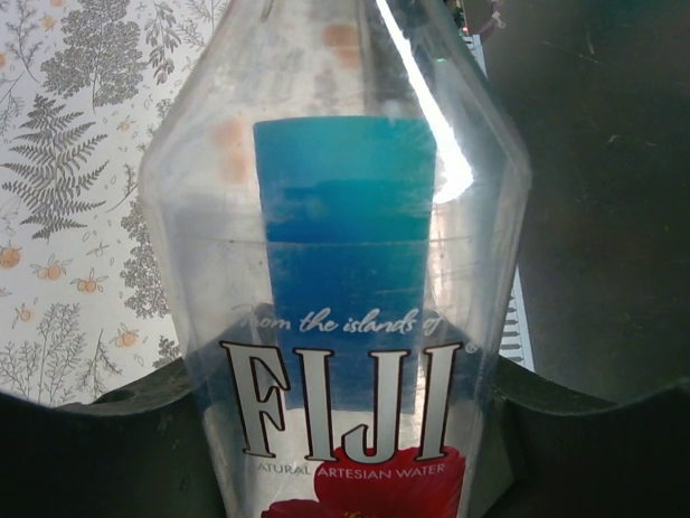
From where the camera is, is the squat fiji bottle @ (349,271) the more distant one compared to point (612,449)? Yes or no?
yes
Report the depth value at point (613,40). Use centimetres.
Point (613,40) sits about 48.6 centimetres away.
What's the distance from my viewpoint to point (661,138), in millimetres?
Somewhere near 452 millimetres.
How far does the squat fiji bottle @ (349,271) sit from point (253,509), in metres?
Roughly 0.048 metres.
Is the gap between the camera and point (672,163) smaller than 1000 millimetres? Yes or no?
yes
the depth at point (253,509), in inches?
2.9 inches from the camera.
